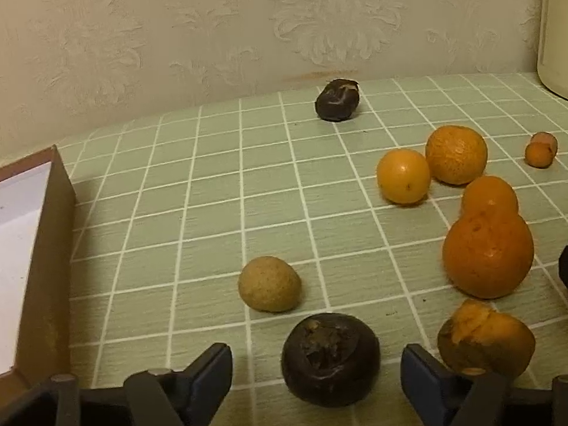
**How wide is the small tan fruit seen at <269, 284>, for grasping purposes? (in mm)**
29 millimeters or so.

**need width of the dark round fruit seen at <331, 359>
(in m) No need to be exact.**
It's about 0.04 meters across.

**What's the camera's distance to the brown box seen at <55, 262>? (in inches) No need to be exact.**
It's roughly 8 inches from the lens.

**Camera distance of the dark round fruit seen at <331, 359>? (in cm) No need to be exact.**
That's 15 centimeters.

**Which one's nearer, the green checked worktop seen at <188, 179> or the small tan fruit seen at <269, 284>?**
The small tan fruit sits closer.

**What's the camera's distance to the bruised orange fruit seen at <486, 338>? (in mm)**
Approximately 142 millimeters.

